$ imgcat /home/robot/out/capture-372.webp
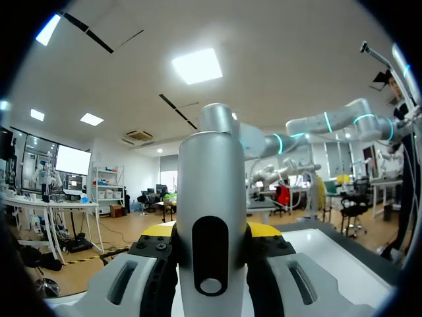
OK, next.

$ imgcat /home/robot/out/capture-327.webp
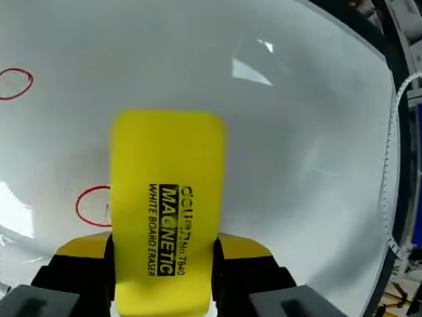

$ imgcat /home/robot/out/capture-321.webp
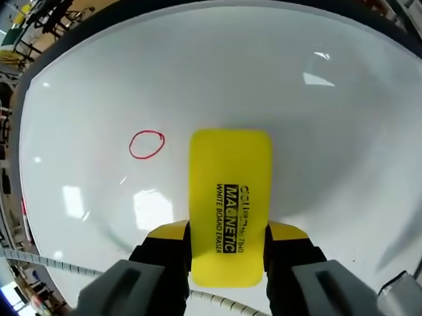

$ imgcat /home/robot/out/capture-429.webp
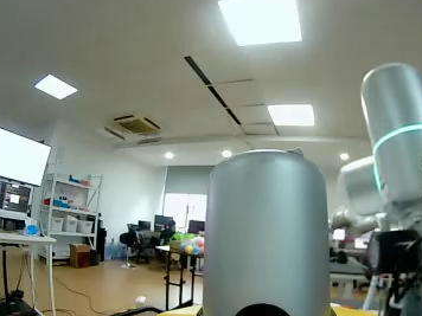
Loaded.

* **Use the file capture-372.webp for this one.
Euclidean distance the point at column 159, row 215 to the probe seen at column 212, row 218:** 5.10 meters
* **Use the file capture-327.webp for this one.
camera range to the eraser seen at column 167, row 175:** 0.09 meters
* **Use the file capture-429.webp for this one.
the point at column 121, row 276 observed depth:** 3.65 meters
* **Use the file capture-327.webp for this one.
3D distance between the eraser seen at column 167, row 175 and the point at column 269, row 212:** 0.12 meters
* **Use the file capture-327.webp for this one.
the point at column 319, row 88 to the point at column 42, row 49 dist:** 0.25 meters
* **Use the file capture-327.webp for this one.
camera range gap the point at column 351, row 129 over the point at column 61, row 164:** 0.11 meters
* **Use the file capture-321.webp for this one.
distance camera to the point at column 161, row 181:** 0.14 meters
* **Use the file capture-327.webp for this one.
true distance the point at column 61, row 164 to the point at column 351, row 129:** 0.28 meters
